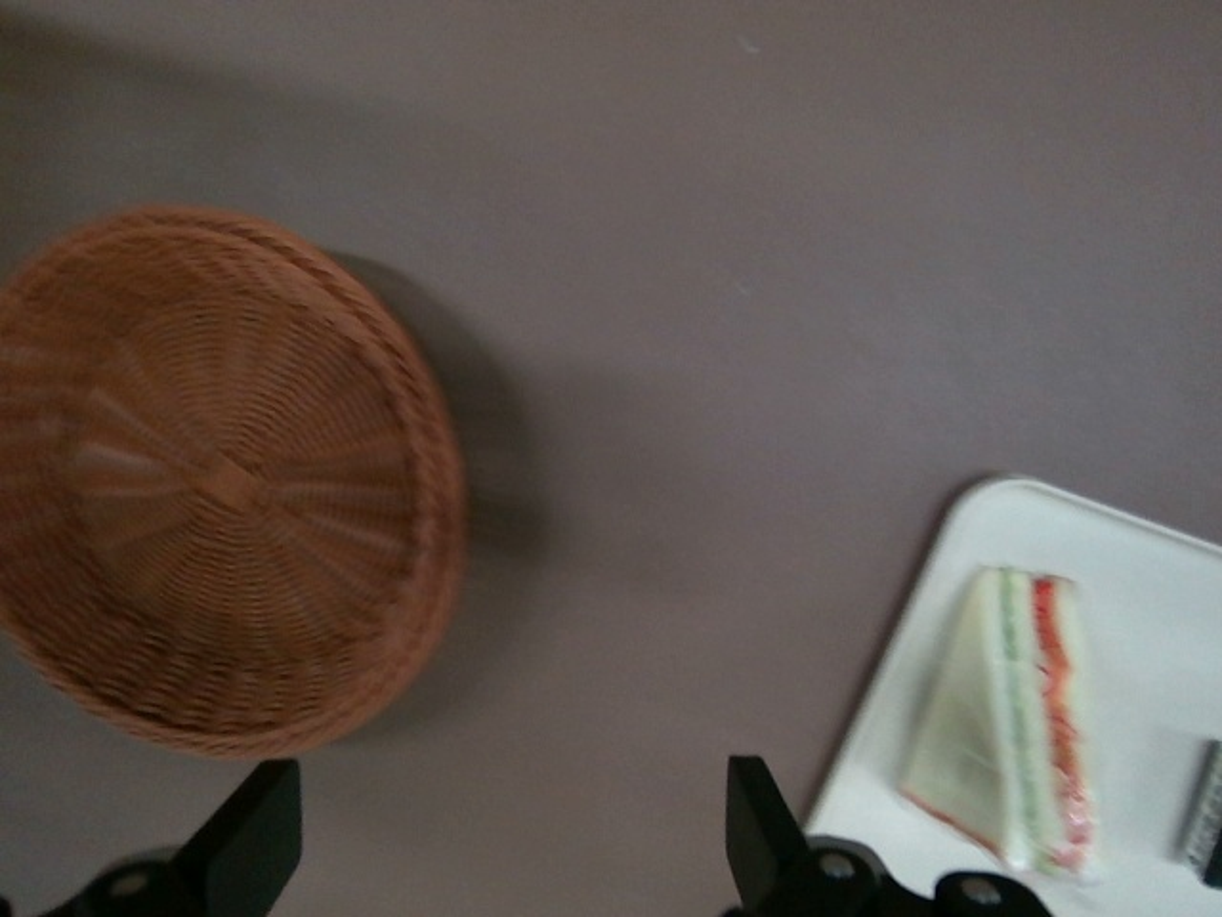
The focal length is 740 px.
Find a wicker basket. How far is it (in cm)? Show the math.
Pixel: (235, 516)
Opposite edges: (231, 214), (231, 755)
Size in the image = 755 - 214 = 541 px
Real size: about 28.3 cm
Depth = focal length * real size / size in the image = 740 * 28.3 / 541 = 38.7 cm
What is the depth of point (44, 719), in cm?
47.5
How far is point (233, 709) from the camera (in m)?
0.410
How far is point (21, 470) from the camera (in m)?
0.413
